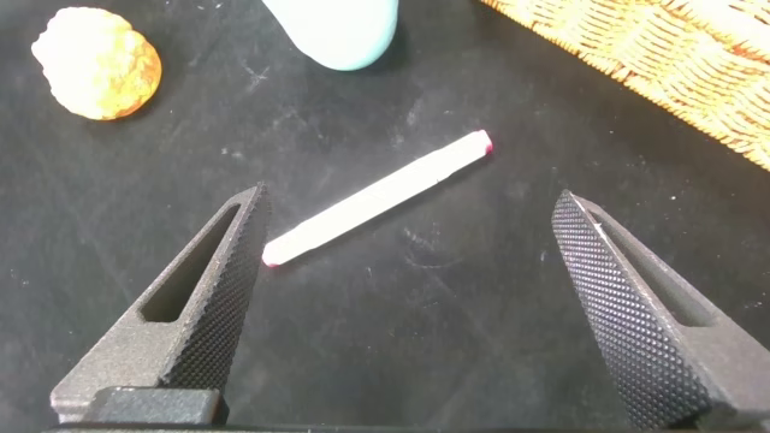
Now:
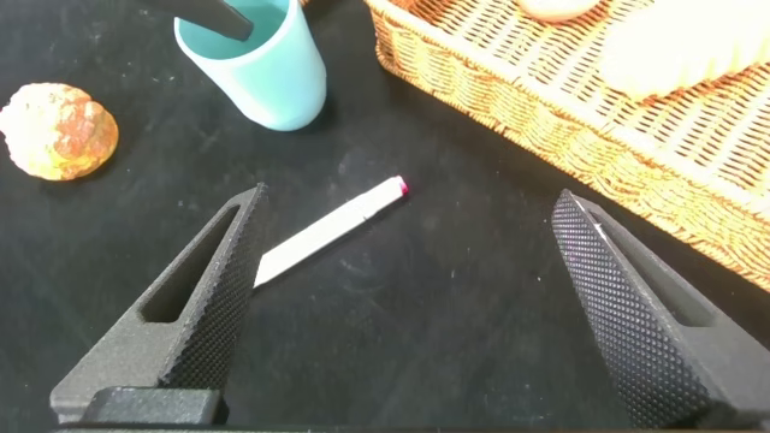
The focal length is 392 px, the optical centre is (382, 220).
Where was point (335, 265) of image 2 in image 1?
[397, 233]
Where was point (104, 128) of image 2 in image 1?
[145, 61]
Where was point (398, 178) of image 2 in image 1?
[482, 133]
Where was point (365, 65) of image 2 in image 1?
out of view
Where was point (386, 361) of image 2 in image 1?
[452, 352]
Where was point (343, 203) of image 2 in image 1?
[410, 161]
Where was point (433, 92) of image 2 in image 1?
[534, 24]
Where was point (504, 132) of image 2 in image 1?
[627, 80]
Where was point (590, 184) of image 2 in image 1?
[746, 153]
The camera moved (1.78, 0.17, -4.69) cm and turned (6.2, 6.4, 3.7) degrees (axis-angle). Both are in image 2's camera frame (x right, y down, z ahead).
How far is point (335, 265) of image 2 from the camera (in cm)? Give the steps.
Same point in image 1: (397, 233)
Lens distortion: small
Corrected for the turn = (397, 233) rotated by (-6.2, -6.4, -3.7) degrees = (355, 276)
Disparity in x = 355 - 335 = 20 px
Pixels from centre = 355 - 382 = -27 px
Depth = (focal length * move right - pixels from centre * move ahead) / disparity = (392 * 1.78 - (-27) * (-4.69)) / 20 = (697.76 - 126.63) / 20 = 571.13 / 20 = 28.6 cm
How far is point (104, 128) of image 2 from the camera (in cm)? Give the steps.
Same point in image 1: (145, 61)
Lens distortion: small
Corrected for the turn = (145, 61) rotated by (-6.2, -6.4, -3.7) degrees = (82, 116)
Disparity in x = 82 - 104 = -22 px
Pixels from centre = 82 - 382 = -300 px
Depth = (focal length * move right - pixels from centre * move ahead) / disparity = (392 * 1.78 - (-300) * (-4.69)) / (-22) = (697.76 - 1407) / (-22) = -709.24 / (-22) = 32.2 cm
